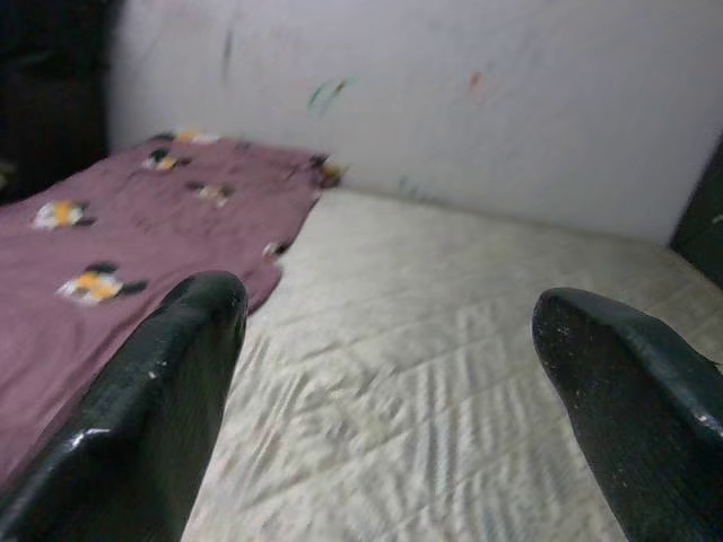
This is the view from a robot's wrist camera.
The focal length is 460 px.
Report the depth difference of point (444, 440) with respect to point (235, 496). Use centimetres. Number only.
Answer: 10.6
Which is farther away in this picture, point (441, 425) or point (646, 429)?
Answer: point (441, 425)
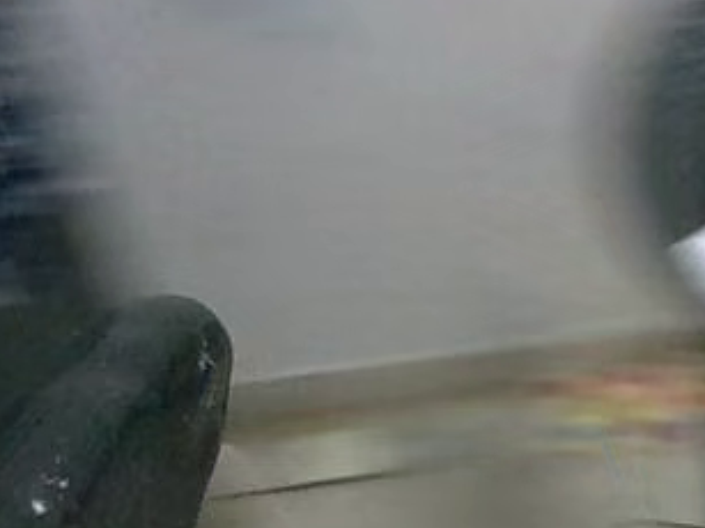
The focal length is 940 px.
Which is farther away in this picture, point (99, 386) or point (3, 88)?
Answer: point (3, 88)
